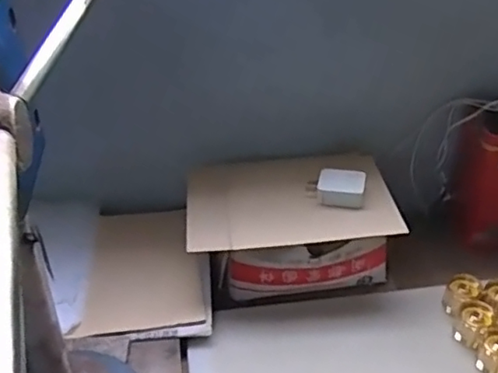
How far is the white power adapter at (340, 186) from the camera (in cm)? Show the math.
Edges: (315, 186), (365, 186)
Real size ≈ 6.1 cm
Apparent size = 365 - 315 = 50 px
Focal length ≈ 590 px
Distance = focal length · real size / apparent size = 590 · 6.1 / 50 = 72.0 cm
